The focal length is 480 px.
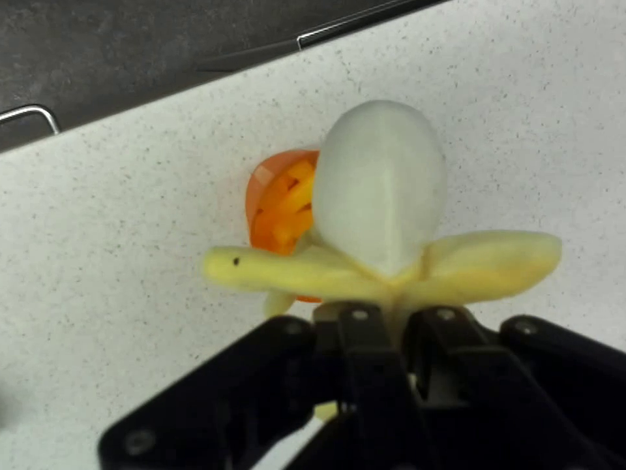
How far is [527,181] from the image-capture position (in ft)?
1.158

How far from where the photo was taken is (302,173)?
0.230 metres

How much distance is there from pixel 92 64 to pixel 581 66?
976 mm

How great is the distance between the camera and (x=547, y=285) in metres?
0.397

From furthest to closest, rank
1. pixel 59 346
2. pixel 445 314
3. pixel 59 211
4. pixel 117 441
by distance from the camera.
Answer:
pixel 59 346 → pixel 59 211 → pixel 445 314 → pixel 117 441

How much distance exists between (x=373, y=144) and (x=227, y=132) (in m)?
0.150

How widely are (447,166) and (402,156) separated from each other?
19.5cm

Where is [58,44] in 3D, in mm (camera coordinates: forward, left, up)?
(980, 539, 403)

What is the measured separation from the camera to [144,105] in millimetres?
258

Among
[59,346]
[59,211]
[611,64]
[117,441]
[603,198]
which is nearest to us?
[117,441]

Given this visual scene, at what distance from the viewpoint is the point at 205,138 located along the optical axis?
0.273 metres

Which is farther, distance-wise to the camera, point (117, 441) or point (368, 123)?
point (368, 123)

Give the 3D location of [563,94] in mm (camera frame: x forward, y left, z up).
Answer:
(339, -170, 96)

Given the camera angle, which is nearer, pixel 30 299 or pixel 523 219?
pixel 30 299

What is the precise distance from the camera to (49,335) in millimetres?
280

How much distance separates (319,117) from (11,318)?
0.218 m

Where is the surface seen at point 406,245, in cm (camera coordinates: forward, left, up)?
(14.4, -2.7, -0.3)

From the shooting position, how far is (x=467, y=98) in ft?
1.038

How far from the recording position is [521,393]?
93 mm

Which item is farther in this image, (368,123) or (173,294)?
(173,294)

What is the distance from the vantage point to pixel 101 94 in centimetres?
103.4

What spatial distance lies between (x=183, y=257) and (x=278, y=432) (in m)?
0.191
